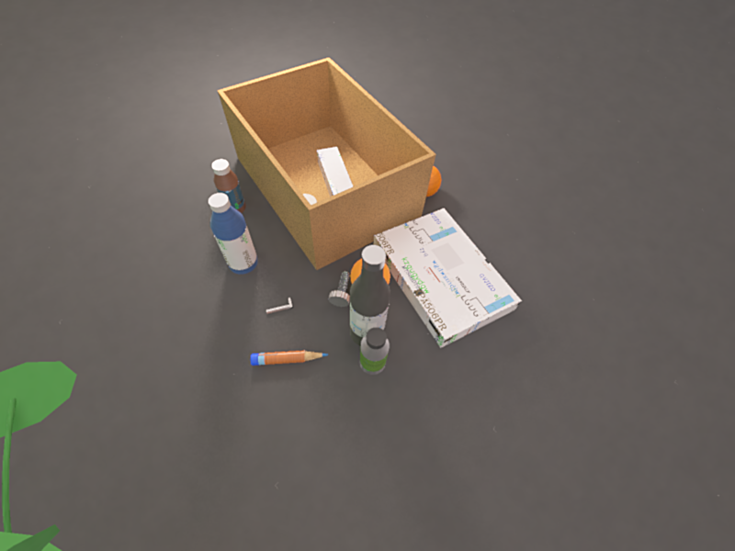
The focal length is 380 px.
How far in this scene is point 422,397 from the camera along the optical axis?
0.62 m

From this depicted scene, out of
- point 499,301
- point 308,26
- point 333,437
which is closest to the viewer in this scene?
point 333,437

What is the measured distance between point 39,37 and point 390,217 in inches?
50.75

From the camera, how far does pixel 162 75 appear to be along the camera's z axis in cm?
108.6

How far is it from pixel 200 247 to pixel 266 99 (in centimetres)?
35.5

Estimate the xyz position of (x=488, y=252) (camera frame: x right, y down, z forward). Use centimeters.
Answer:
(25.0, -4.8, 78.7)

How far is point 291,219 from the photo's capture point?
2.387 feet

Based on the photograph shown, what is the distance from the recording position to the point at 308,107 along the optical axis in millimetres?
910

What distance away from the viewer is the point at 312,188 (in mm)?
861

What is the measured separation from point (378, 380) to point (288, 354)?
0.16 m

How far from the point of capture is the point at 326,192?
85.7 cm

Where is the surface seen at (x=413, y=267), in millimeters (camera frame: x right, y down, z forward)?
(87, -15, 712)

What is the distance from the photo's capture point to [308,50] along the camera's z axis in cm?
119.3

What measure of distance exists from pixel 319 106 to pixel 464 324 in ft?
2.07

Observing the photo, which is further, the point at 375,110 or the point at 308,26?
the point at 308,26

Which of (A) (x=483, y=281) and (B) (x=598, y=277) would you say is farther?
(B) (x=598, y=277)

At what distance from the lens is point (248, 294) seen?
2.326ft

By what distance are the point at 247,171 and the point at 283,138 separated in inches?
5.10

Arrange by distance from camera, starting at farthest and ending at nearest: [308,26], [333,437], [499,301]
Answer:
1. [308,26]
2. [499,301]
3. [333,437]

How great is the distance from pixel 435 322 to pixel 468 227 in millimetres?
270

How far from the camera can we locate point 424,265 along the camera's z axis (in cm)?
71.6

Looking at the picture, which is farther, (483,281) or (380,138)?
(380,138)

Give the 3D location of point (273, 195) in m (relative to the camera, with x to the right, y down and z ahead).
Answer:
(-0.190, -0.162, 0.768)
